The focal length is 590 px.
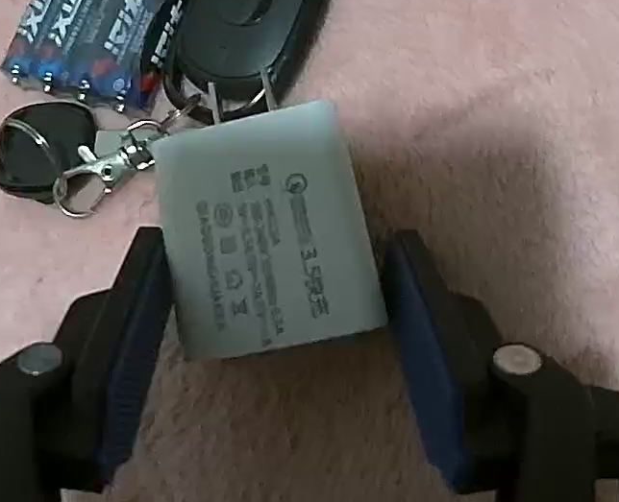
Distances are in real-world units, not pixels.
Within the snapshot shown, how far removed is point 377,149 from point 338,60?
0.078 ft

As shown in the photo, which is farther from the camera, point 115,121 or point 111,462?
point 115,121

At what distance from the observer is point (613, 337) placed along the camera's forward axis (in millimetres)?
113

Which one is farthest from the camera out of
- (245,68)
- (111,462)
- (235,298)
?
(245,68)

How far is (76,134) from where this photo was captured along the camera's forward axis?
0.459ft

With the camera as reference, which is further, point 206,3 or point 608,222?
point 206,3

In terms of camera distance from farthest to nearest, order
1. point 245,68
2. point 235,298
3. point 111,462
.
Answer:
1. point 245,68
2. point 235,298
3. point 111,462

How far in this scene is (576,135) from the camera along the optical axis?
0.390ft

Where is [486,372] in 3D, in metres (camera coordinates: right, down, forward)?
(0.026, 0.019, 0.083)

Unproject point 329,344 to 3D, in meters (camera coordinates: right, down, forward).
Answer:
(0.004, 0.020, 0.125)

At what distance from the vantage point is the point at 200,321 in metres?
0.111

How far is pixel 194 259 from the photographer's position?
0.112 m

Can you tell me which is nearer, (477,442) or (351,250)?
(477,442)

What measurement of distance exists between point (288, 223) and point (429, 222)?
32 millimetres

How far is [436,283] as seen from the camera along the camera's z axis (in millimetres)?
102

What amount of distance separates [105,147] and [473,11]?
0.315 feet

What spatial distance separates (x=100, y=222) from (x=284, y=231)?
0.055 m

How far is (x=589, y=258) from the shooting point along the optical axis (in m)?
0.116

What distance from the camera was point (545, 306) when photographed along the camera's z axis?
0.384ft

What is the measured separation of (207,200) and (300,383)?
0.044m

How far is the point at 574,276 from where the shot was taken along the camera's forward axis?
11.6cm

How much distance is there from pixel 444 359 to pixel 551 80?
7.2 cm

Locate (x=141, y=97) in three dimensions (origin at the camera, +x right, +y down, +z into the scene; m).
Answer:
(-0.041, -0.037, 0.139)
